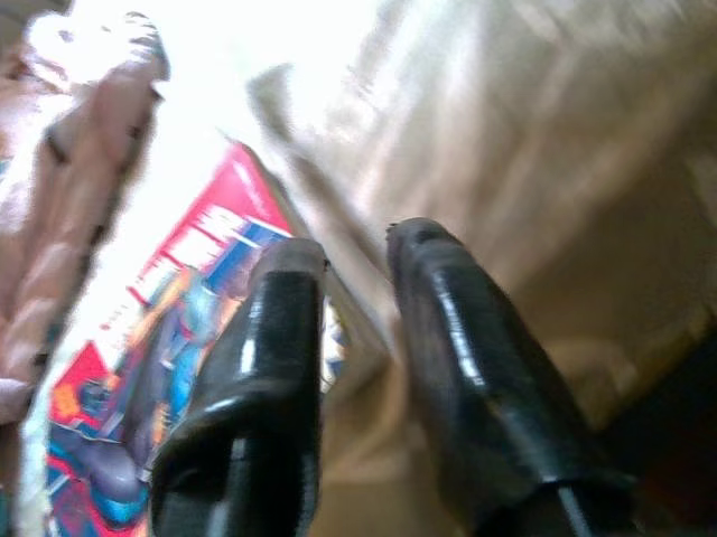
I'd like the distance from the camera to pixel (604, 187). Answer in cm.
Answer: Approx. 16.0cm.
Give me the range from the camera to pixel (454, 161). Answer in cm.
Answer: Approx. 16.3cm.
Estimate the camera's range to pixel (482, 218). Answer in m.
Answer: Approx. 0.159m.
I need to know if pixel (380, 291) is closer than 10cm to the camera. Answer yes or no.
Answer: No.
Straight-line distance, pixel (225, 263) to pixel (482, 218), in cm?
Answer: Approx. 11.4cm.
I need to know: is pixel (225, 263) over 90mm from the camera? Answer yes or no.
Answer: Yes.
